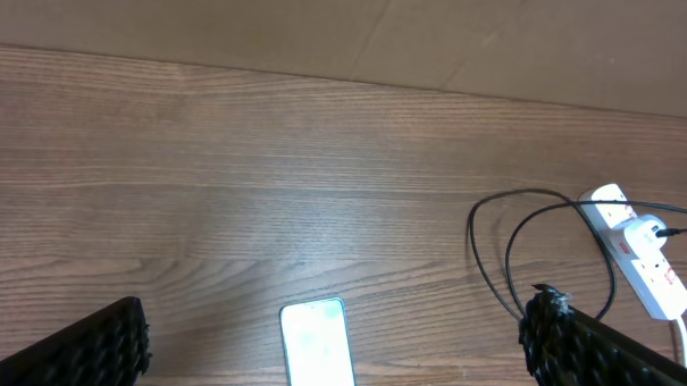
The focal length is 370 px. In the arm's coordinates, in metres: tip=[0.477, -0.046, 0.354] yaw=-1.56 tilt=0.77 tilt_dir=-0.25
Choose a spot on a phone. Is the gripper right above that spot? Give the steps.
Phone: at (319, 366)
Spot straight below the gripper: (248, 296)
Offset right in the image ≈ 0.084 m
Offset up in the image ≈ -0.076 m
Image right, in the arm's axes = (cos(yaw), sin(yaw)) = (cos(-1.56), sin(-1.56)) = (0.011, -1.000)
Image up, in the arm's axes = (-sin(yaw), cos(yaw)) = (1.000, 0.011)
Move = offset right * image right + offset up * image up = 0.084 * (0.011, -1.000) + (-0.076) * (1.000, 0.011) = (-0.075, -0.085) m
Target = tip + move = (0.477, -0.046) + (-0.075, -0.085) = (0.402, -0.131) m
Length of the move = sqrt((-0.075)^2 + (-0.085)^2) = 0.113 m
Lined up (within 0.02 m)? 0.113 >= 0.02, so no
